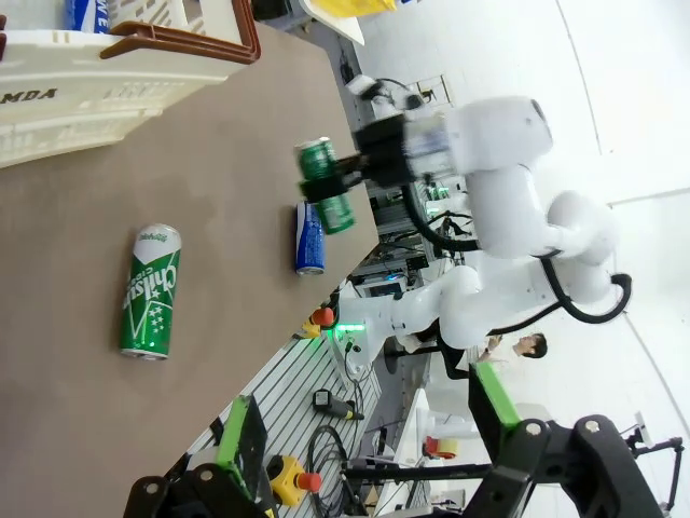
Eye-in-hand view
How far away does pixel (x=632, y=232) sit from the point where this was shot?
About 3496 millimetres.

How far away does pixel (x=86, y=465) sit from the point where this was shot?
About 275 millimetres.

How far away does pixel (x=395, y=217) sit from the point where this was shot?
About 2856 millimetres.

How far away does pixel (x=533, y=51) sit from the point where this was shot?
About 3299 millimetres.

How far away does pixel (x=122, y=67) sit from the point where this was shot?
About 197 millimetres.

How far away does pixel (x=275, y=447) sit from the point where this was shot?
About 731 millimetres.

